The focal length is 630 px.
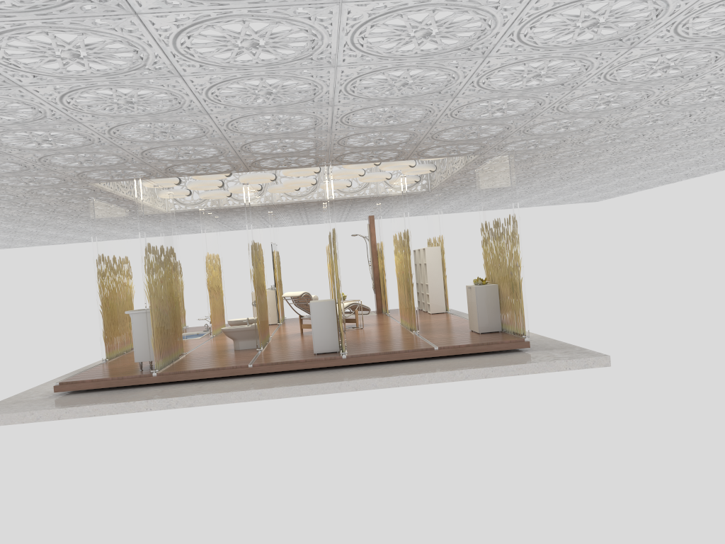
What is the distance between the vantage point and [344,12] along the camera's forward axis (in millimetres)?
4006

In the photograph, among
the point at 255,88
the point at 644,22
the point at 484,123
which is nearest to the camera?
the point at 644,22

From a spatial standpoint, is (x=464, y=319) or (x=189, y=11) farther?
(x=464, y=319)

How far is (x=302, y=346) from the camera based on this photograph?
9926 mm

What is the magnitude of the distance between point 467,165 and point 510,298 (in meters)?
3.12

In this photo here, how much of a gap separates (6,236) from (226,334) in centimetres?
1041

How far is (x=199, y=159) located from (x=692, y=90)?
6061 millimetres

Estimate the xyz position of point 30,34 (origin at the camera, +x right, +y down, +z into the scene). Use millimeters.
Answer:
(-2080, -1489, 3937)

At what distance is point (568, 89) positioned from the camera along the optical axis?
21.0 ft

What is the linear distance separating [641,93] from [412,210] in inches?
510

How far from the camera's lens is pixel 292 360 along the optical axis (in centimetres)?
837

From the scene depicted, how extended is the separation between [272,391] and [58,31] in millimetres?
4590

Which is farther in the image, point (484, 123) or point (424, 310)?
point (424, 310)

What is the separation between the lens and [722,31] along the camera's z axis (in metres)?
5.00

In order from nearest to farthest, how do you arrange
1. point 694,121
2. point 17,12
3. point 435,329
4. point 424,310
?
point 17,12 < point 694,121 < point 435,329 < point 424,310

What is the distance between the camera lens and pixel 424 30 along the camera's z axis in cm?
444

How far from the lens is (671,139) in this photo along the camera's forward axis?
10.1 meters

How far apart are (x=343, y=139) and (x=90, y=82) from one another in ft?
11.9

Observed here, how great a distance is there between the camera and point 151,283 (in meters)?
8.28

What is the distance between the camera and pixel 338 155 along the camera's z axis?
9.04m

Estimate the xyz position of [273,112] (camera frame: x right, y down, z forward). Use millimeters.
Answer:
(-899, -1609, 6355)

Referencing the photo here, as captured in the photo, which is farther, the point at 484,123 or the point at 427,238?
the point at 427,238

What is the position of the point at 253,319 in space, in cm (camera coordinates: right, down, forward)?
(-189, 82, 1082)
